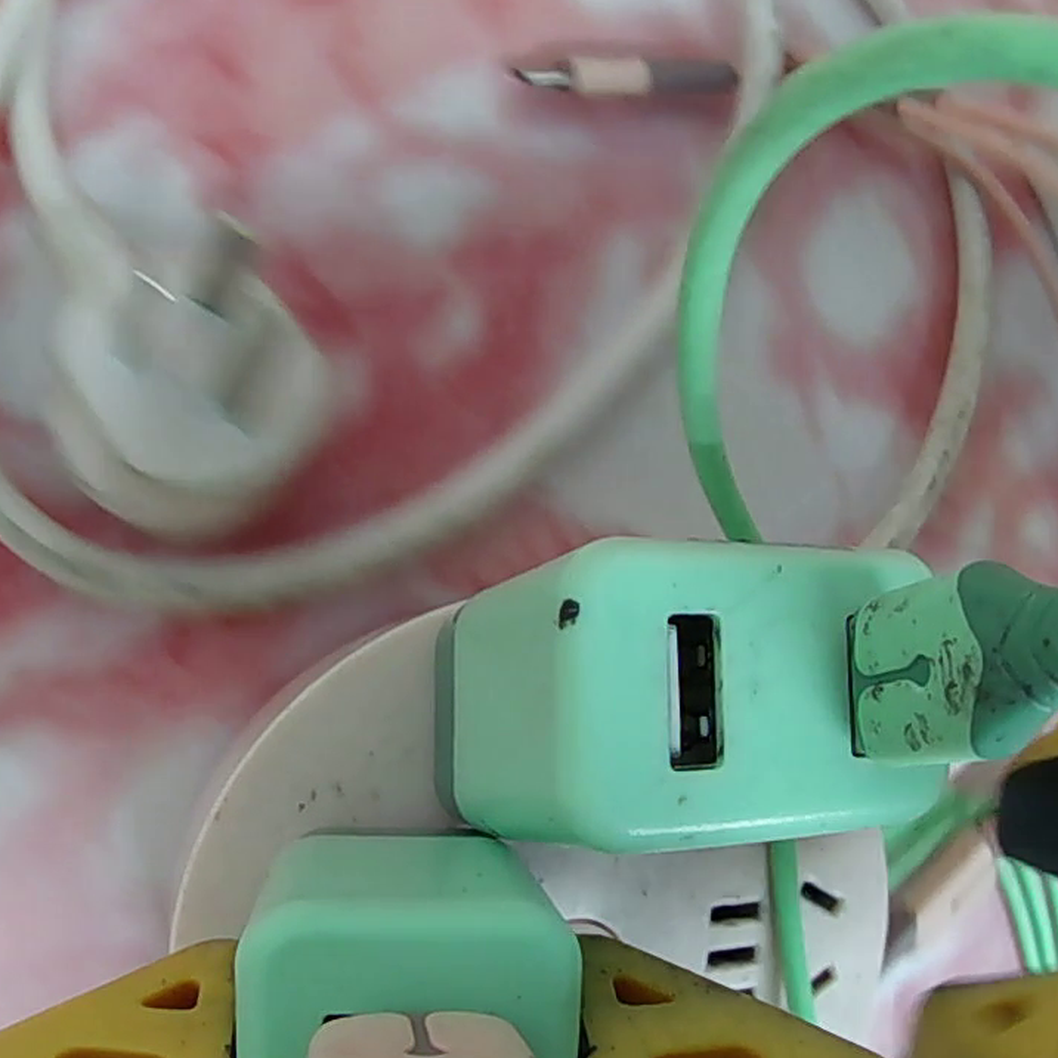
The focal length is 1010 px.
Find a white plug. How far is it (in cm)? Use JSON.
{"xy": [186, 405], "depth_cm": 12.4}
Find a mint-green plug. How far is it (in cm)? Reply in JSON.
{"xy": [962, 664], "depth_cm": 6.9}
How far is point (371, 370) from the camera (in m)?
0.151
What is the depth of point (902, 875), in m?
0.158
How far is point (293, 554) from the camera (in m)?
0.143
